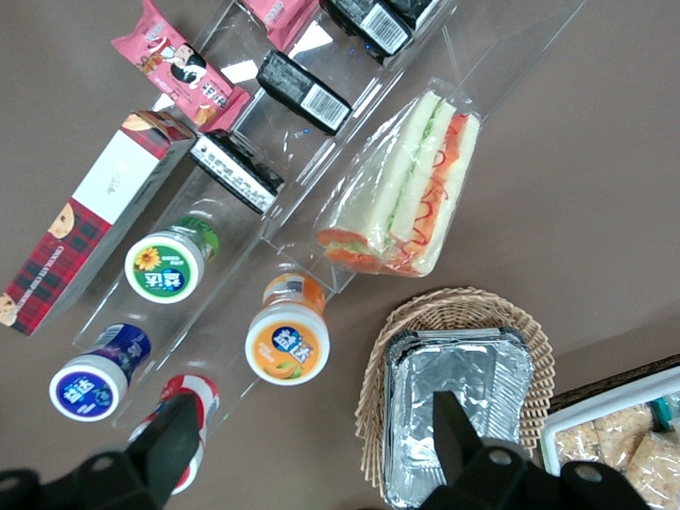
**Question:** Would you need to subtract from the cookie box at pixel column 150, row 143's x-coordinate to reach the centre's x? Return JSON.
**Answer:** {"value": "no"}

**Question:** Moving sideways, through which edge could the cookie box at pixel column 150, row 143 leave the frame only after the longer trip: right or left? Return JSON.
**Answer:** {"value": "right"}

